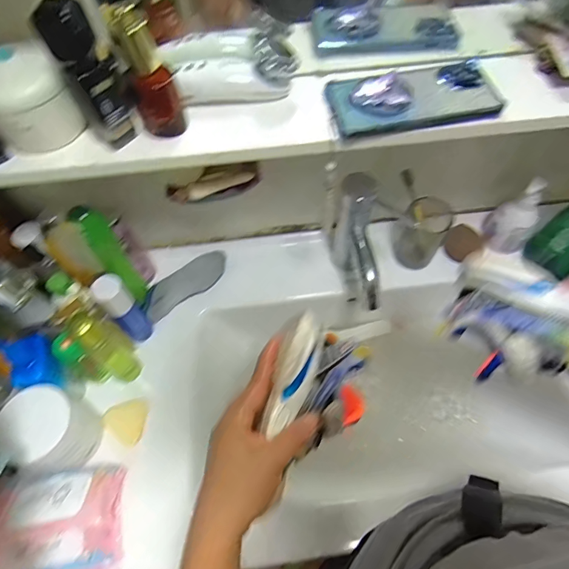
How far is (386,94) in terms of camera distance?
39.5 cm

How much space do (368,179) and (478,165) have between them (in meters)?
0.29

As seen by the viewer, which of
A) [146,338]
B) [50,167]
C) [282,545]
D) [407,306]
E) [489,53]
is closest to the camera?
[50,167]

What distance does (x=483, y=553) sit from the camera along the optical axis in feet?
0.96

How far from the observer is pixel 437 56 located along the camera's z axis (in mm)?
446

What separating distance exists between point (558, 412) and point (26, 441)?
2.385 ft

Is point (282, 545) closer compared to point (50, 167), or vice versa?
point (50, 167)

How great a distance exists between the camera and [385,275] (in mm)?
697

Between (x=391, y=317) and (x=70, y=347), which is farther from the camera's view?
(x=391, y=317)

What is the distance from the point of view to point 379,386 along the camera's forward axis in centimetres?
70.7

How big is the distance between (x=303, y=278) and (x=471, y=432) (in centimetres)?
36.0

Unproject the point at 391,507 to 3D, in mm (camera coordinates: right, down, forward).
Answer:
(141, 294, 541)

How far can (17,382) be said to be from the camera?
20.18 inches

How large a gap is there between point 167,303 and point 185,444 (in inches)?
8.26

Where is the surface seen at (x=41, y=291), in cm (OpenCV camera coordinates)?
(-32.8, 0.9, 55.4)

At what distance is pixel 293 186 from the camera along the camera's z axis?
27.48 inches

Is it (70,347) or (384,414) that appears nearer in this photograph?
(70,347)

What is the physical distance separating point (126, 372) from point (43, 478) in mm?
156

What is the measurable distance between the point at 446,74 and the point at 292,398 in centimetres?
35.6

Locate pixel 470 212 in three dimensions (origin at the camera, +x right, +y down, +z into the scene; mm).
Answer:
(323, -125, 715)

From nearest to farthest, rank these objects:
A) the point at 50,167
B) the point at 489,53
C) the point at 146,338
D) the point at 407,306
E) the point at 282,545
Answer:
the point at 50,167 < the point at 489,53 < the point at 282,545 < the point at 146,338 < the point at 407,306

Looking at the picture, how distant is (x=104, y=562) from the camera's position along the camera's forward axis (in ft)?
1.59

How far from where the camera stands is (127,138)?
405 millimetres
